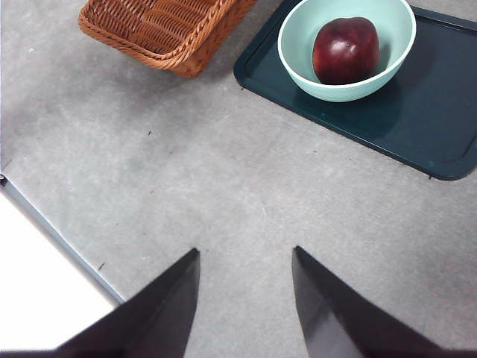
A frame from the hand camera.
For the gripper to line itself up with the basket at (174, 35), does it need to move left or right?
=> left
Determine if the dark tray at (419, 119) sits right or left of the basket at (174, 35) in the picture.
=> right
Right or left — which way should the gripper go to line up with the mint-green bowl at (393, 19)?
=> right
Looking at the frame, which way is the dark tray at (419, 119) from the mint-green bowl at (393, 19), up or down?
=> down
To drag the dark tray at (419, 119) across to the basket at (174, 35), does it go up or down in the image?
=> up
